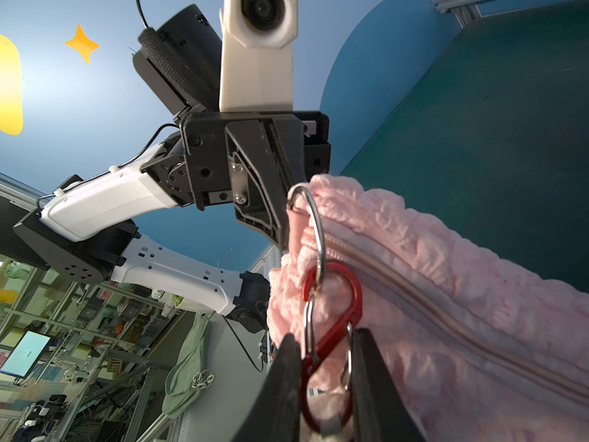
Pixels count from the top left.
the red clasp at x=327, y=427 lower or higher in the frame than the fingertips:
lower
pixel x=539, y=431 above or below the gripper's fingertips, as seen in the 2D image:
below
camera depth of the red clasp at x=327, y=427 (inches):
2.5
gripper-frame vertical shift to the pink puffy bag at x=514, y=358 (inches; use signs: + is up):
-0.6
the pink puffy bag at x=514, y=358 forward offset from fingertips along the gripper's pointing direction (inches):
0.4
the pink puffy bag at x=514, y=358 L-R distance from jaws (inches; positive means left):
-3.5
